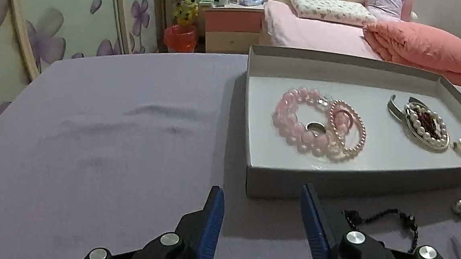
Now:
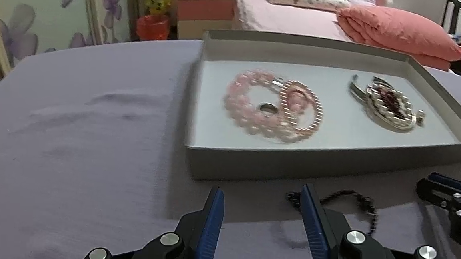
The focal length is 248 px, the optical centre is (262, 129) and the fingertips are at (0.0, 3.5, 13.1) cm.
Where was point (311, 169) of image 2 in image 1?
[361, 189]
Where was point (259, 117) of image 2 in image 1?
[309, 136]
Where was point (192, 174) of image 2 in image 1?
[247, 192]
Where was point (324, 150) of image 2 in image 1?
[371, 171]
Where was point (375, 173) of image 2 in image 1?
[416, 192]
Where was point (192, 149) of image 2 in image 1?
[252, 168]
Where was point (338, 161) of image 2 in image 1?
[386, 182]
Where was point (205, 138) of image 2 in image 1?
[258, 156]
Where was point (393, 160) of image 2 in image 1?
[433, 181]
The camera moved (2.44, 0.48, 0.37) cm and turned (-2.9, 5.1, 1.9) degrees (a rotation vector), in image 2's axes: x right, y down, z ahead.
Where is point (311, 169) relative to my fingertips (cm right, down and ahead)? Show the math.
Match in image 1: (361, 189)
Lens distortion: too large to triangulate
Depth ≈ 17.4 cm
Right of the camera ≈ 3.6 cm
Down from the camera ≈ 2.9 cm
From the fingertips = (right, down, depth) - fingertips = (3.6, 2.9, 17.4) - (0.0, 3.5, 13.1) = (3.6, -0.6, 4.3) cm
Between the fingers? no
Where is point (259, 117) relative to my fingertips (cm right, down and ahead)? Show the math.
Match in image 1: (309, 136)
Lens distortion: small
Corrected for the turn = (309, 136) rotated by (2.9, -5.1, -1.9) degrees = (286, 122)
Disparity in x = 286 - 259 = 27 px
Pixels from centre = 286 - 262 = 24 px
Depth = (focal length · move right - pixels from centre · move ahead) / disparity = (248 · 2.44 - 24 · 0.37) / 27 = (605.12 - 8.88) / 27 = 596.24 / 27 = 22.1 cm
Right of the camera = (x - centre x) · depth / focal length = (259 - 262) · 22.1 / 248 = -0.3 cm
Down from the camera = (y - centre y) · depth / focal length = (117 - 129) · 22.1 / 248 = -1.1 cm
From the fingertips = (right, down, depth) - fingertips = (-0.3, -1.1, 22.1) - (0.0, 3.5, 13.1) = (-0.3, -4.6, 9.0) cm
Between the fingers? no
